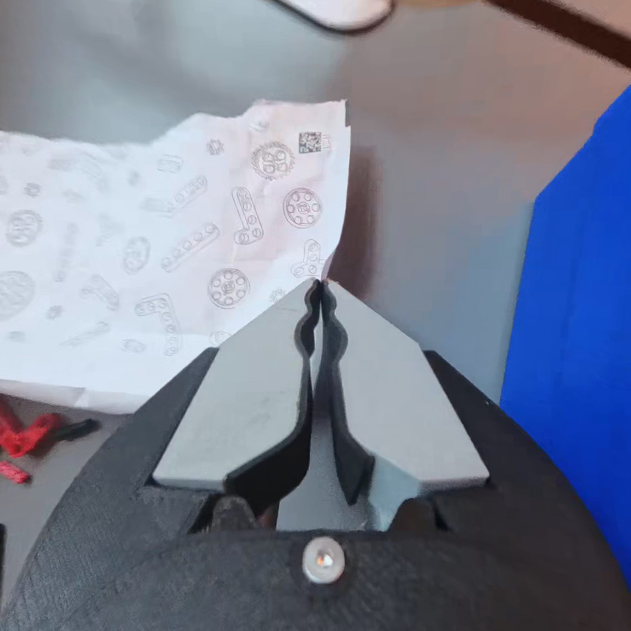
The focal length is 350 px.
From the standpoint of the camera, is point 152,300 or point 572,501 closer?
point 572,501

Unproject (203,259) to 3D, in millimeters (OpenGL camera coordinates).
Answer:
(-52, 26, -165)

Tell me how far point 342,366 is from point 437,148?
0.16m

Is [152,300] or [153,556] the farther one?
[152,300]

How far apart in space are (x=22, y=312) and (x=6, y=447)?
6.5 cm

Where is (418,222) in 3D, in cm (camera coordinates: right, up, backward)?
(5.4, 4.8, -18.4)

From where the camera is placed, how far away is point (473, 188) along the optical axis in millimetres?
186

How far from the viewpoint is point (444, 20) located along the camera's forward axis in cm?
20.2

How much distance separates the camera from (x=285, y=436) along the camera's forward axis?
0.235ft

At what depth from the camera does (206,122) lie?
174 mm

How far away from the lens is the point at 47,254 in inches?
6.82

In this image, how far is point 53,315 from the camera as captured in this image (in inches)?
6.50

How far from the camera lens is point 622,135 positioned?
0.11 meters

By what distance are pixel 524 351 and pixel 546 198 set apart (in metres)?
0.07

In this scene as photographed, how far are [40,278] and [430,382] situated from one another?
183 mm

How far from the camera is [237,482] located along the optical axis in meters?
0.06

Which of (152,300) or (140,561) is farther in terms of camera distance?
(152,300)

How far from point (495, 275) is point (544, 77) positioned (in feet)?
0.39

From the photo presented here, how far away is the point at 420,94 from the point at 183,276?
16.1cm

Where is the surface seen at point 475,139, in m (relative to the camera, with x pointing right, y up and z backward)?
(0.087, 0.095, -0.190)

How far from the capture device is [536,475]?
6.4cm
